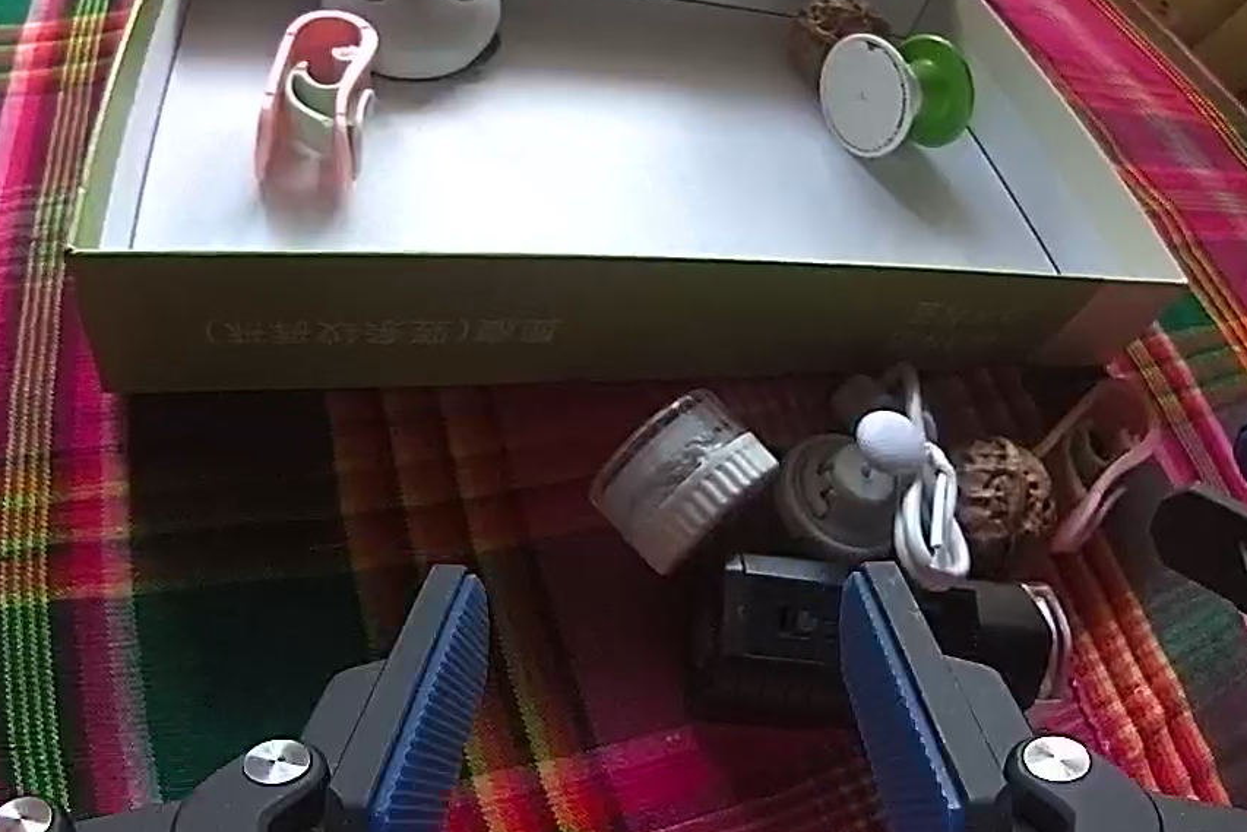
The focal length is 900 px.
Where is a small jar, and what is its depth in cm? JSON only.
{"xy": [683, 481], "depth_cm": 13.5}
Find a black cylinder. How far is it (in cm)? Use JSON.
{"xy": [793, 648], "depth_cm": 12.9}
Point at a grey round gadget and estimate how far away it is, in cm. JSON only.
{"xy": [415, 6], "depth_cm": 19.9}
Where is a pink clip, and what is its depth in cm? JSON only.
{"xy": [315, 111], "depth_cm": 17.8}
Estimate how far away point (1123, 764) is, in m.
0.151
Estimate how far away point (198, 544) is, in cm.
12.8
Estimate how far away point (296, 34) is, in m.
0.179
